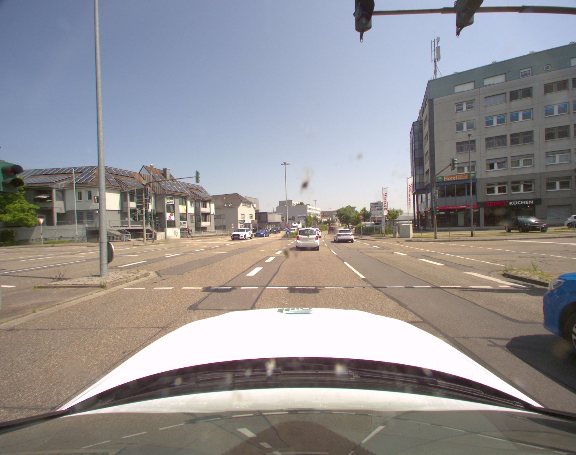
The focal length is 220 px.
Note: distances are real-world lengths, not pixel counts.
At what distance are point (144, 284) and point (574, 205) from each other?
4518cm

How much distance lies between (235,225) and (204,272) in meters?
56.4

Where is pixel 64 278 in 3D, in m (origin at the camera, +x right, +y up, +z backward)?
(-6.62, -1.49, -6.26)

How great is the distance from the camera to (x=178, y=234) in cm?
3397

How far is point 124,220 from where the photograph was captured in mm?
33531

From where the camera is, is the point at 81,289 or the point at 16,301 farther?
the point at 81,289

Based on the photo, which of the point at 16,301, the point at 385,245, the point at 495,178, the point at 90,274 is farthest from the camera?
the point at 495,178

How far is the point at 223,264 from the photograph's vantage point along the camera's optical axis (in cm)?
941

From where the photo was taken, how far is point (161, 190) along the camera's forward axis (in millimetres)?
37397

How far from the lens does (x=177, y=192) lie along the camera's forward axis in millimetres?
39881

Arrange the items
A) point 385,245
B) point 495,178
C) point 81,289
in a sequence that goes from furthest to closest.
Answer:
1. point 495,178
2. point 385,245
3. point 81,289

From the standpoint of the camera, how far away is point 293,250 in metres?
14.5

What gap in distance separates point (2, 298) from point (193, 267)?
4688mm

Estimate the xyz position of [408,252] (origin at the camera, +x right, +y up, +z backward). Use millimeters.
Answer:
(6890, -1507, -12758)

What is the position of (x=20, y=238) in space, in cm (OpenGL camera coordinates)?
(-3754, -164, -2981)

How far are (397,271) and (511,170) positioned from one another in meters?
35.6

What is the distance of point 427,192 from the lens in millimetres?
36730

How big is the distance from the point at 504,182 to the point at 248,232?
40.4 m

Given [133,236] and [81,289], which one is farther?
[133,236]

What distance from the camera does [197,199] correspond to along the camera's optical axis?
154 feet

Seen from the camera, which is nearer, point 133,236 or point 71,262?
point 71,262

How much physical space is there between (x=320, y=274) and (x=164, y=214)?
38331 mm

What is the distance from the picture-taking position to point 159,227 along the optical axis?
38545mm
